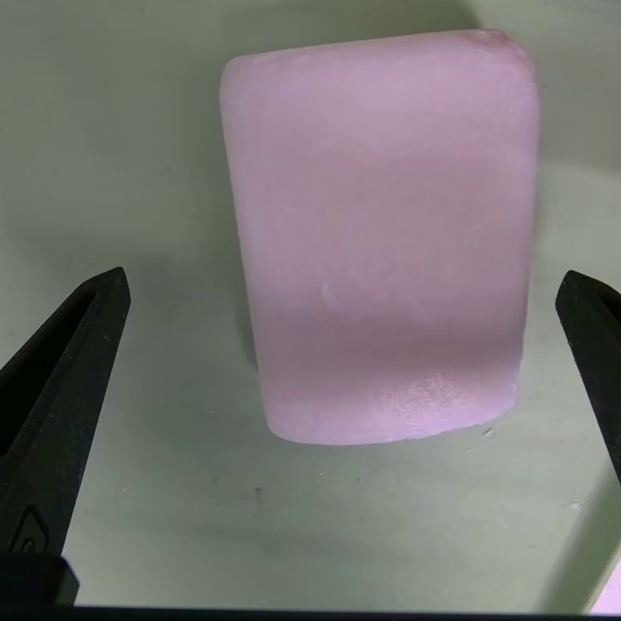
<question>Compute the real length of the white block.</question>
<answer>8.5 cm.</answer>
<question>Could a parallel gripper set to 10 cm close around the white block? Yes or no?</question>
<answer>Yes.</answer>
